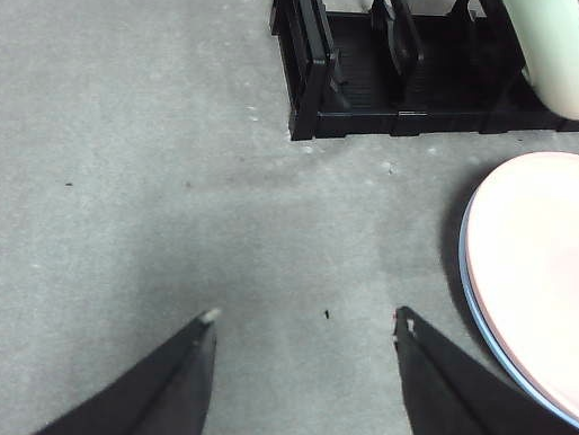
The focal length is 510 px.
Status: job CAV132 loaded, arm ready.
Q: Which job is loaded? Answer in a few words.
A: CAV132
Q: Please report the distance between the lens and the spot at <69, 247>. (in cm)
A: 30.8
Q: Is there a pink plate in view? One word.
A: Yes
Q: Verify: the rack @ <390, 79> has smaller depth from the camera than the spot at <490, 251>.
A: No
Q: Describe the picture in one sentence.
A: A robot's open black gripper is over a grey surface, with a black rack holding a pale green item at the top and a pink plate stacked on a blue one at the right.
Q: Checking: how far is the spot at <531, 53> from my camera right now, in cm?
A: 31.8
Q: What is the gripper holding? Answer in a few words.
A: Nothing, it's empty.
